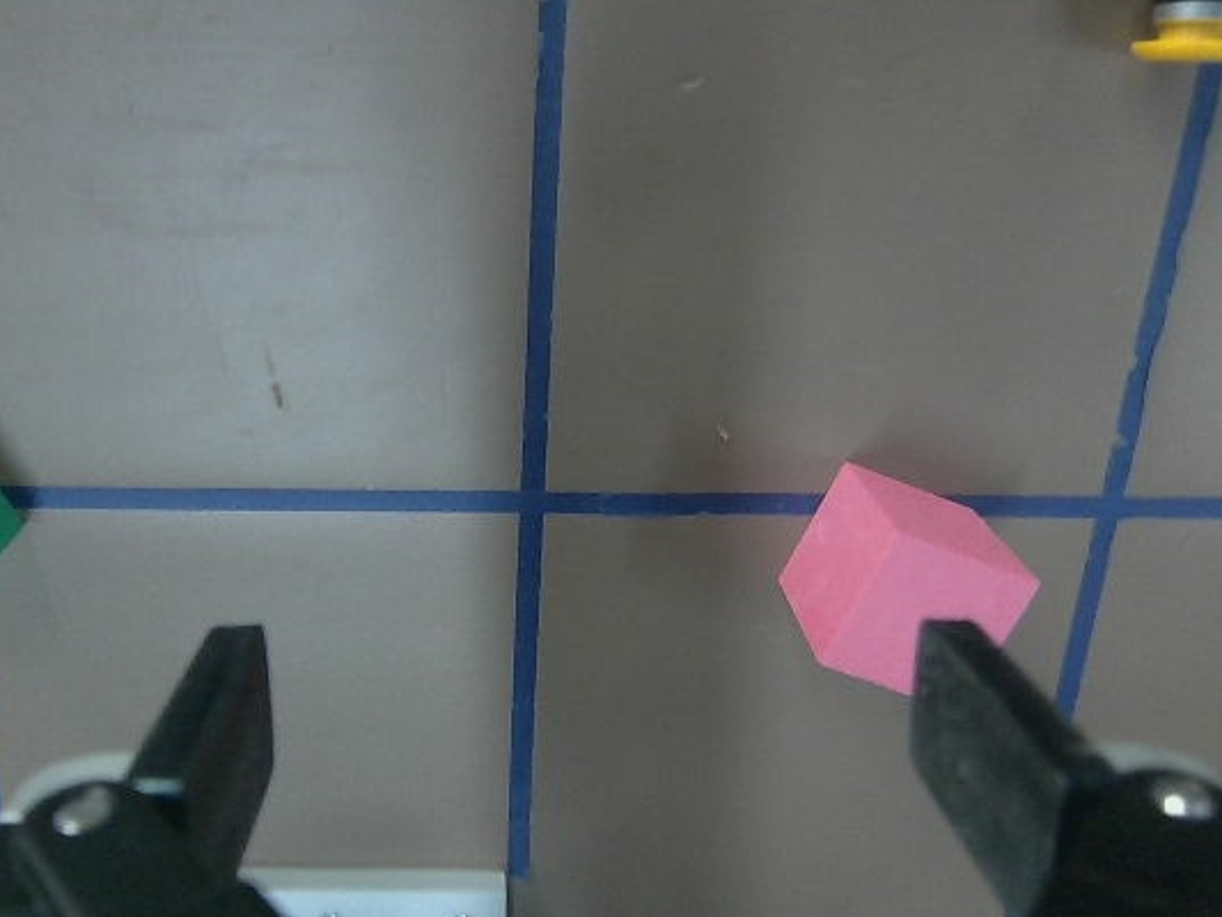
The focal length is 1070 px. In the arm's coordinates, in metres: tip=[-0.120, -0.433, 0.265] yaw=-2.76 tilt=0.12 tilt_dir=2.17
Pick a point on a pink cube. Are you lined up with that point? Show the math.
Pink cube: pixel (893, 553)
Going straight down, the gripper lands at: (539, 262)
Gap right in the picture ≈ 0.123 m
Gap up in the picture ≈ -0.094 m
Picture right, in the arm's axes = (cos(yaw), sin(yaw)) = (cos(-2.76), sin(-2.76)) = (-0.928, -0.372)
Picture up, in the arm's axes = (-sin(yaw), cos(yaw)) = (0.372, -0.928)
Move = gap right * picture right + gap up * picture up = 0.123 * (-0.928, -0.372) + (-0.094) * (0.372, -0.928) = (-0.149, 0.041) m
New position = tip + move = (-0.120, -0.433) + (-0.149, 0.041) = (-0.269, -0.392) m
Distance to move = sqrt((-0.149)^2 + 0.041^2) = 0.155 m
Lined up (within 0.02 m)? 0.155 >= 0.02, so no
